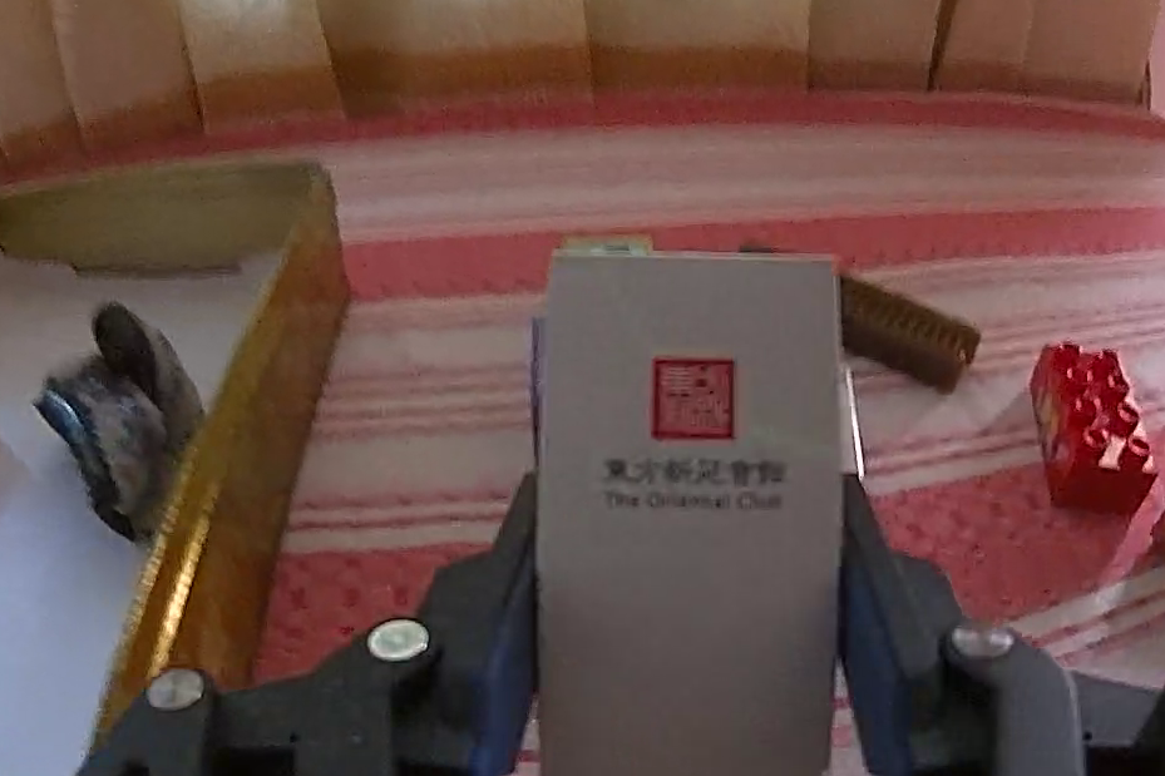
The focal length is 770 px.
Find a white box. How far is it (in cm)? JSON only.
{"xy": [694, 396], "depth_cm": 9.9}
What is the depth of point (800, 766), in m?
0.092
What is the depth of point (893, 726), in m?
0.071
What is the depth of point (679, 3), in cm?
46.2
